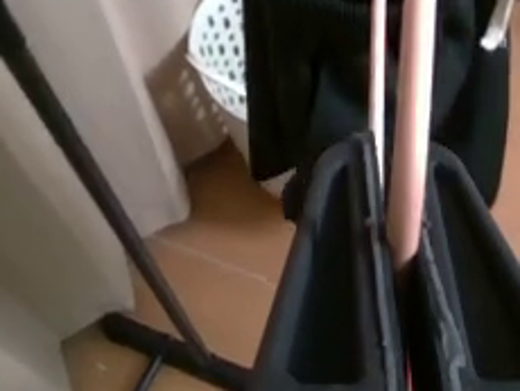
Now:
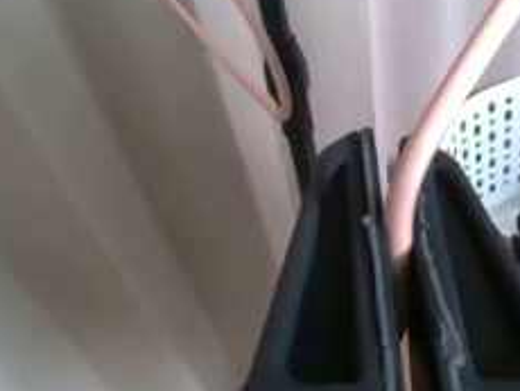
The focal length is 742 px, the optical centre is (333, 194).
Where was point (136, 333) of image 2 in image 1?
out of view
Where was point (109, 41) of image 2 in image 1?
out of view
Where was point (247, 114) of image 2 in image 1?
out of view
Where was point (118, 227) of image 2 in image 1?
out of view
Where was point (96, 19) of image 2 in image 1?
out of view
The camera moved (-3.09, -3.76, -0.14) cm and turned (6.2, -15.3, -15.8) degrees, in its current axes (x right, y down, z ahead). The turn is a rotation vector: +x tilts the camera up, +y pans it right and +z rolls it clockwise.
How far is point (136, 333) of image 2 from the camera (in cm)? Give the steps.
Match in image 1: out of view, so can't triangulate
Depth by eye ≈ 90.0 cm
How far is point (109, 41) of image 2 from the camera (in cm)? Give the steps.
Match in image 1: out of view, so can't triangulate
Depth by eye ≈ 69.9 cm
